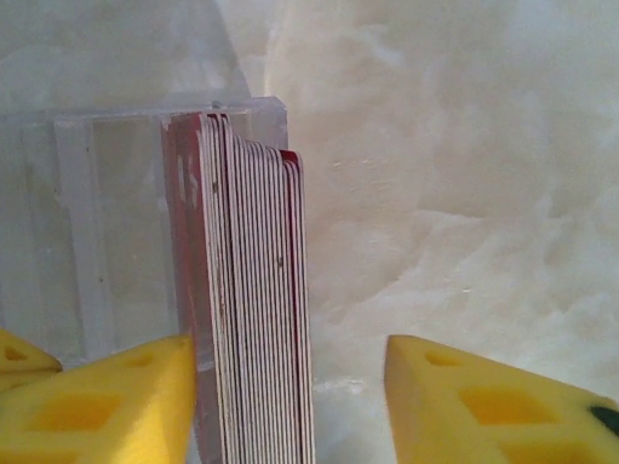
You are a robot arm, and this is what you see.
<question>Homework: in the wrist camera image, how far above or below the gripper axis is the red credit cards near (251,296)?</question>
<answer>up: 0.9 centimetres</answer>
<question>How far ahead of the fingertips is the red credit cards near (251,296), measured along the gripper's pointing direction?</question>
<answer>approx. 0.8 centimetres</answer>
<question>distance left right from fingers to the red credit cards near (251,296)?</question>
<answer>left: 0.8 centimetres</answer>
